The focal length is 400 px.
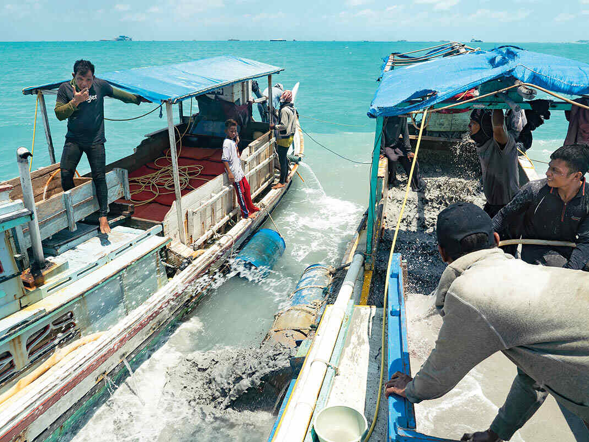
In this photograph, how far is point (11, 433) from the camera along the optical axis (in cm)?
417

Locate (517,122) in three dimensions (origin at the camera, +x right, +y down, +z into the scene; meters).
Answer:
(3.86, -1.71, 7.04)

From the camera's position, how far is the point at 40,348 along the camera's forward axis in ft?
15.5

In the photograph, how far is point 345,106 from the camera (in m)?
34.5

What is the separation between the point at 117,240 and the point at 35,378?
86.9 inches

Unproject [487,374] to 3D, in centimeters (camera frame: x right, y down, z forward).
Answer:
(163, 130, 344)

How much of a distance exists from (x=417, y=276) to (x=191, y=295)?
159 inches

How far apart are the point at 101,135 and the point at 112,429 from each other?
423cm

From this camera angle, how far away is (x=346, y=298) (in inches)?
178

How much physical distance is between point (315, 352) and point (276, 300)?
4.64 metres

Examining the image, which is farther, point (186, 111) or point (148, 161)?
point (186, 111)

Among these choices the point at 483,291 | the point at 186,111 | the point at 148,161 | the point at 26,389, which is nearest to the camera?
the point at 483,291

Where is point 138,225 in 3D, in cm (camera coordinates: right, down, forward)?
(-269, 8, 688)

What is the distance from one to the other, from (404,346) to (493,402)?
2.69 ft

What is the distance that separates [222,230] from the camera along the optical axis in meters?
8.70

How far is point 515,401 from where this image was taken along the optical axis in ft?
8.17

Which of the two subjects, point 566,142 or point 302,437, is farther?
point 566,142

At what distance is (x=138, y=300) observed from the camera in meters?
6.20

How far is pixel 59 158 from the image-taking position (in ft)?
69.2

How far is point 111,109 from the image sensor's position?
3058 cm

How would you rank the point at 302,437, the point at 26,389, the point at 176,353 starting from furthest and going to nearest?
1. the point at 176,353
2. the point at 26,389
3. the point at 302,437

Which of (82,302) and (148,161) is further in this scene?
(148,161)

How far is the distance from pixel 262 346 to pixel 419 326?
2.38m
